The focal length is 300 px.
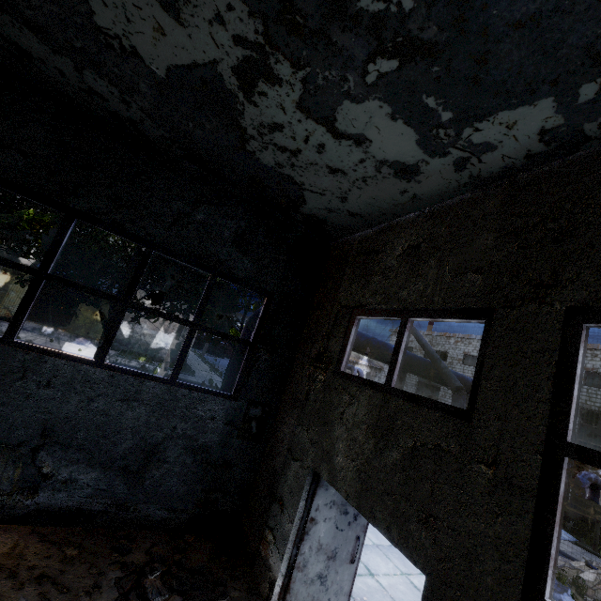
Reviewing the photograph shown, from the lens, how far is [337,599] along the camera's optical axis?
5062 millimetres

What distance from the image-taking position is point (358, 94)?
3465 mm

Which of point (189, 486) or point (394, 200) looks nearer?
point (394, 200)

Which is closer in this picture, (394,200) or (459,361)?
(394,200)

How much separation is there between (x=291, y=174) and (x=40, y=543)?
7.14m

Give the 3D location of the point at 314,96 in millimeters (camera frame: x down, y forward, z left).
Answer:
(-2500, 3678, -167)

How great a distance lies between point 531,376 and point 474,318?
920mm

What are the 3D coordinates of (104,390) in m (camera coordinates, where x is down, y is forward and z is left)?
(1.60, 5.37, 3.50)

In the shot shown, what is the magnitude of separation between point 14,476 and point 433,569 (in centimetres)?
615

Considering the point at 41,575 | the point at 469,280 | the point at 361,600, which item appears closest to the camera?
the point at 469,280

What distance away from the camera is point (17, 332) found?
4.90 m

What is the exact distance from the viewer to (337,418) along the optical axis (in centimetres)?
504

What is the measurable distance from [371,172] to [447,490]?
429 centimetres

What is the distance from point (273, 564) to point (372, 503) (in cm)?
257

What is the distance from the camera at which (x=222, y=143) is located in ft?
16.9

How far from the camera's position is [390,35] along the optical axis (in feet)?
9.14

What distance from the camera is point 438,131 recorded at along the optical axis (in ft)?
11.8

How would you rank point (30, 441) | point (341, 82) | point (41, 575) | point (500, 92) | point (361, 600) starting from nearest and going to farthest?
1. point (500, 92)
2. point (341, 82)
3. point (41, 575)
4. point (30, 441)
5. point (361, 600)

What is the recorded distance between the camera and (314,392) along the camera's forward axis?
589 cm

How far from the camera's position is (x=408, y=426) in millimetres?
3836

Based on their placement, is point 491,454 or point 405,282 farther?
point 405,282

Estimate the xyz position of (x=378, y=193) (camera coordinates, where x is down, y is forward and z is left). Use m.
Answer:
(-1.82, 5.12, -1.34)

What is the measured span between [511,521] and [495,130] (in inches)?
154
